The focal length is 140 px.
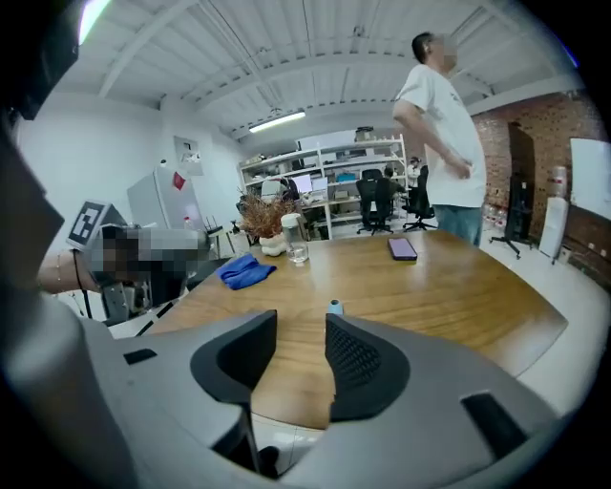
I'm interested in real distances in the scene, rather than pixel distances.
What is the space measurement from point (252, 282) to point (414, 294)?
1.355 ft

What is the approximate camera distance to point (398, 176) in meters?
2.72

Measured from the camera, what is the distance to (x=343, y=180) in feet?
9.34

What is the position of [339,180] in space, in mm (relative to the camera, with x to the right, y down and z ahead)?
(767, -1319, 2884)

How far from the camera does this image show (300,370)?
0.17 meters

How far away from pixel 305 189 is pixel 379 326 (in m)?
2.81

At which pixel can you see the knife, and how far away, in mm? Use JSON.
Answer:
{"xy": [334, 307], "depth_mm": 254}

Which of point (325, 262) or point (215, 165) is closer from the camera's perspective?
point (325, 262)

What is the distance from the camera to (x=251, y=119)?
252.7 centimetres

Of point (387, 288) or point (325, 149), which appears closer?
point (387, 288)

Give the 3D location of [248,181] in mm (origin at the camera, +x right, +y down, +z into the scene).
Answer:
(-1324, -1482, 3232)

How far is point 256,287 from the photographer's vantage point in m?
0.39

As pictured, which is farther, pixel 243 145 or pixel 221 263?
pixel 243 145

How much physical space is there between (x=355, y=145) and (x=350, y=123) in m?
0.72

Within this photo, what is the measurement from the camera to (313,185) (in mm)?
2633

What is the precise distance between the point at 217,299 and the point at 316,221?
2.66 metres

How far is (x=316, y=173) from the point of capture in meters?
3.00

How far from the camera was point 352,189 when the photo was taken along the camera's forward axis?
9.907 ft
